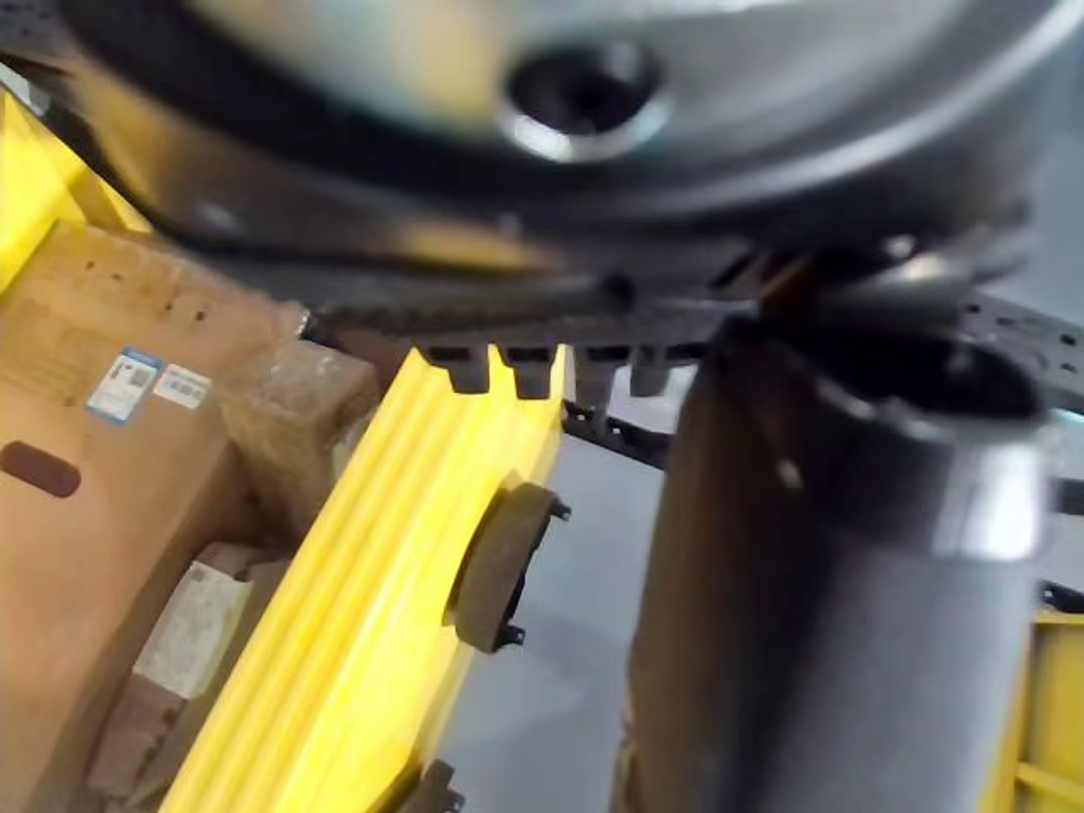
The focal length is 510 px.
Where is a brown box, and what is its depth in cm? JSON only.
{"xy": [295, 402], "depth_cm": 40.0}
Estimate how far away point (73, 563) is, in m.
0.403
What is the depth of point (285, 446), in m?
0.411
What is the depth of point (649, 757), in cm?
6.4
